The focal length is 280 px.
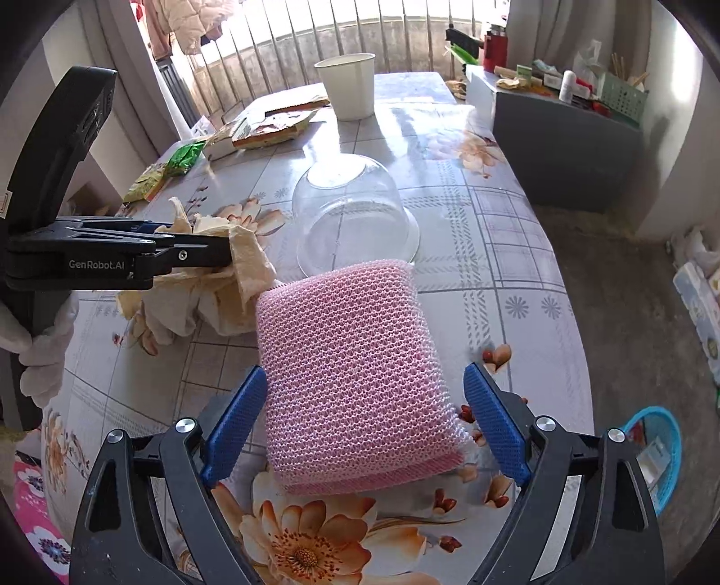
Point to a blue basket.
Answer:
(657, 455)

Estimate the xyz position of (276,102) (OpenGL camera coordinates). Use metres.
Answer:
(-0.222, 0.486, -0.542)

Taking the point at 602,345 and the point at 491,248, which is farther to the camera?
the point at 602,345

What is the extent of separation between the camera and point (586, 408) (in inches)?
4.25

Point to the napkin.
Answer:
[243,275]

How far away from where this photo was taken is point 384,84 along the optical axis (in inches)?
18.99

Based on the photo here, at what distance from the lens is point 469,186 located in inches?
8.02

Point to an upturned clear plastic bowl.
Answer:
[351, 212]

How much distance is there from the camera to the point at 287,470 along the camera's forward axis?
0.092m

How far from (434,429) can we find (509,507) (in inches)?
2.56

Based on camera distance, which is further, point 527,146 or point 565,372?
point 527,146

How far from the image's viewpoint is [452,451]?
0.090 metres

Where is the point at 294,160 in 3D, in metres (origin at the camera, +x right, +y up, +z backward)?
(-0.075, 0.145, -0.263)

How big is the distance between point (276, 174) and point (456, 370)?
24.5cm

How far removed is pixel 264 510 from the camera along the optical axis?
0.103m

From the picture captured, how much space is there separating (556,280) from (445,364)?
0.316 ft

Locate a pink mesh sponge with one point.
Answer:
[356,360]

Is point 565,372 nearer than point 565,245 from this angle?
Yes

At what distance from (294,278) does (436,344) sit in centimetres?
9.9

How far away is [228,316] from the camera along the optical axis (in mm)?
149

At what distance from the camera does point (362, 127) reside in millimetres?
283
